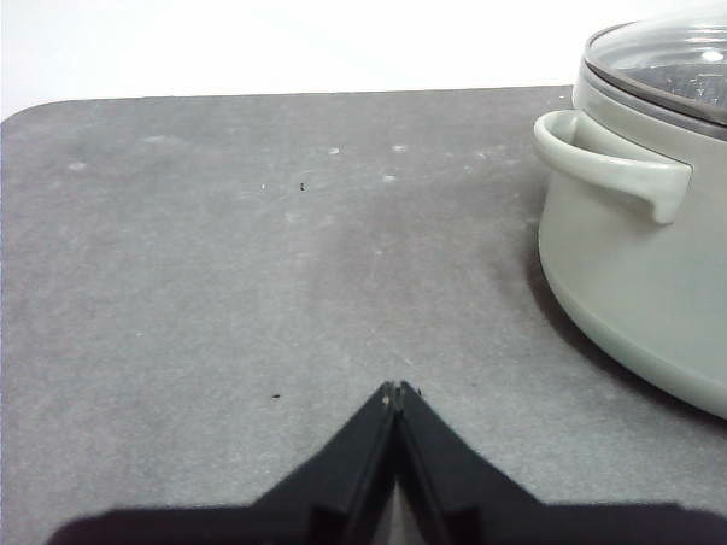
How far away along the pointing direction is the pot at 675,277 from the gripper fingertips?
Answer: about 0.108 meters
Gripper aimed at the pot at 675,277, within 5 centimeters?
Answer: nope
